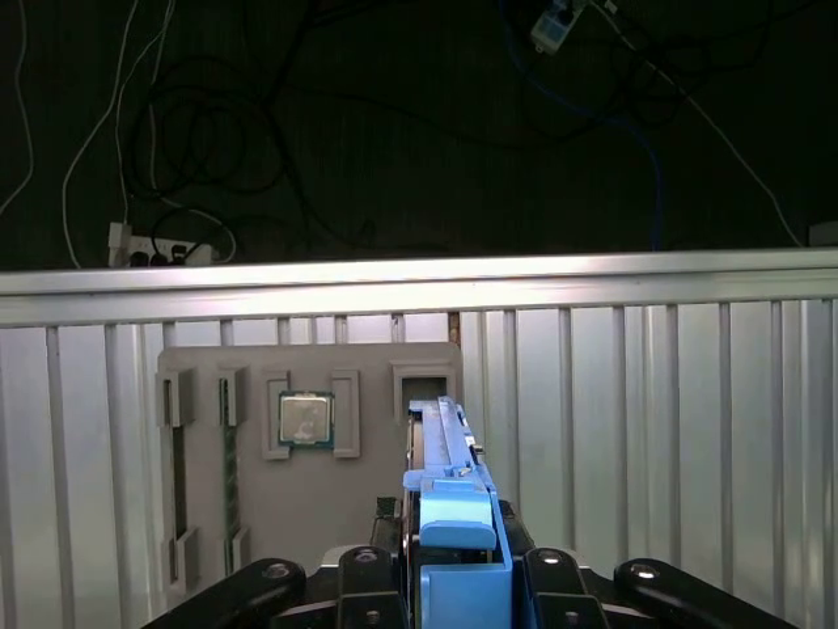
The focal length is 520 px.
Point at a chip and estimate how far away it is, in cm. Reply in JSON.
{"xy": [307, 422], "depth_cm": 34.6}
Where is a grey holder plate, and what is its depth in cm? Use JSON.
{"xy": [307, 519], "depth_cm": 35.9}
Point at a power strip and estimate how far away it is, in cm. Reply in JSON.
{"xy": [148, 247], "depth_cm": 116.4}
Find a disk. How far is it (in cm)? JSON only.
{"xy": [445, 452], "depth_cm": 16.8}
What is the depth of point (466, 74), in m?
1.197
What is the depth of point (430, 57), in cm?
119.1
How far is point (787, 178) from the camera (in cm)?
125.0
